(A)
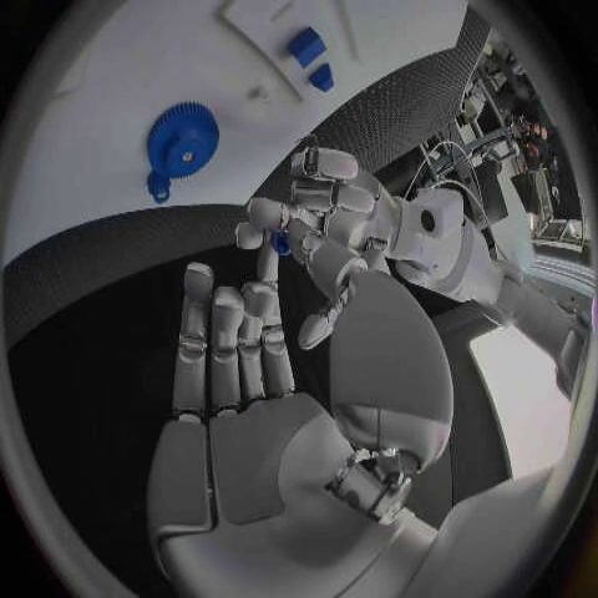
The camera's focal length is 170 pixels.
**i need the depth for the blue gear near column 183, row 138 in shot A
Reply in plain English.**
Close to 8.5cm.

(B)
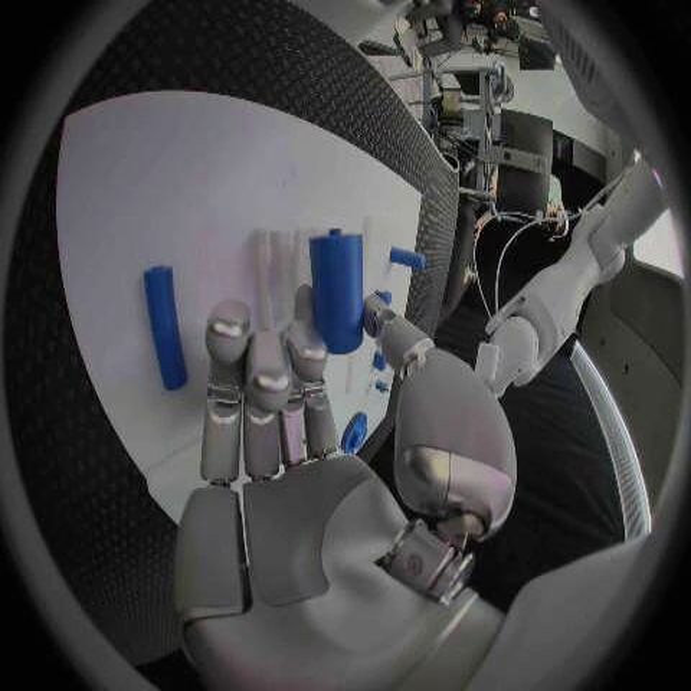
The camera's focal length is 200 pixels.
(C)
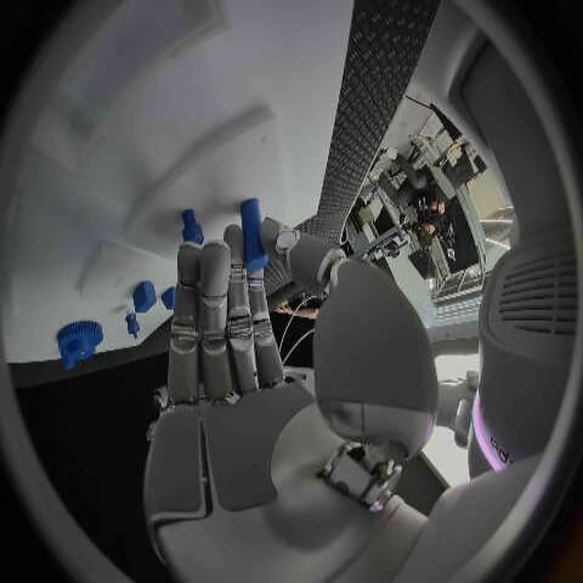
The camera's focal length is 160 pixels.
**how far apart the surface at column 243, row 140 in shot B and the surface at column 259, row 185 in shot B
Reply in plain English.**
Best guess: 2.4cm.

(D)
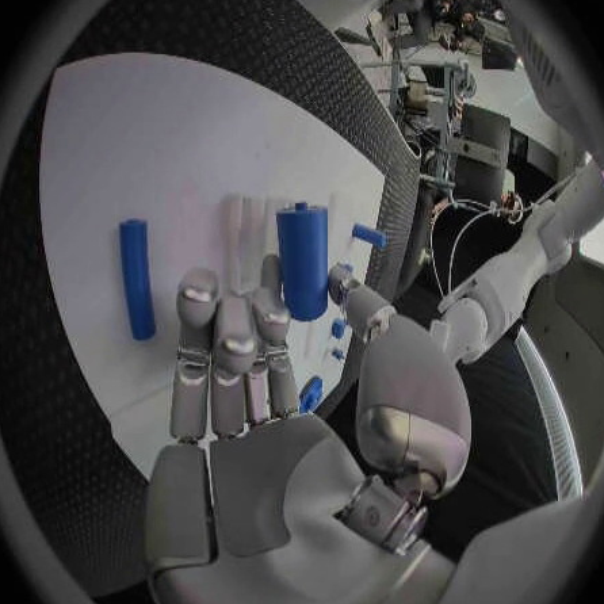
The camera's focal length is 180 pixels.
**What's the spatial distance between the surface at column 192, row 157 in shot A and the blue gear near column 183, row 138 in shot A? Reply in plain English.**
It's about 1.9cm.

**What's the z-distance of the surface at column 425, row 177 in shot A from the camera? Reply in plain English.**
Roughly 75.4cm from the viewpoint.

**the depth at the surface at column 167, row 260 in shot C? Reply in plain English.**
Roughly 11.8cm.

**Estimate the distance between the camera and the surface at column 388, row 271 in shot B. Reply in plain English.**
About 23.3cm.

